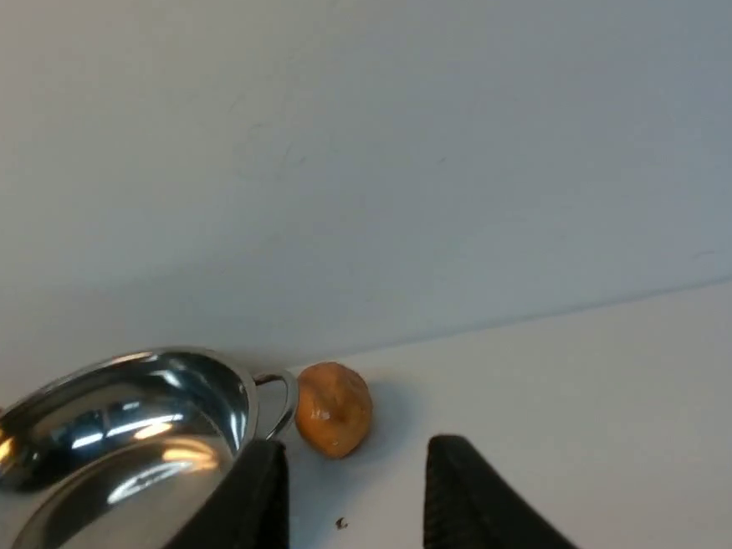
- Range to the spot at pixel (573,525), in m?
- 0.467 meters
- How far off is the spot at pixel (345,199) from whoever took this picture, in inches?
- 24.4 inches
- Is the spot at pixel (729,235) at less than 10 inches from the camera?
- No
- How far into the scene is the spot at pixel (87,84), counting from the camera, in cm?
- 58.5 centimeters
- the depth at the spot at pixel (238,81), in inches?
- 22.6 inches
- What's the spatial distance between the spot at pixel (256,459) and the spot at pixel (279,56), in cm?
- 49.5 centimeters
